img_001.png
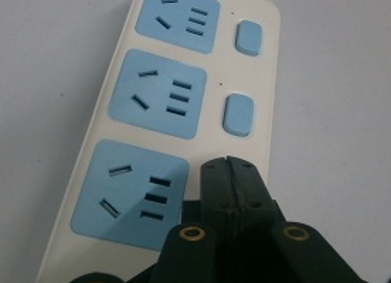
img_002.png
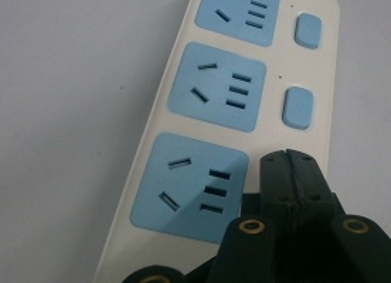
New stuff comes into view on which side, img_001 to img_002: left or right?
left
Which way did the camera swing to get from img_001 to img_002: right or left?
left
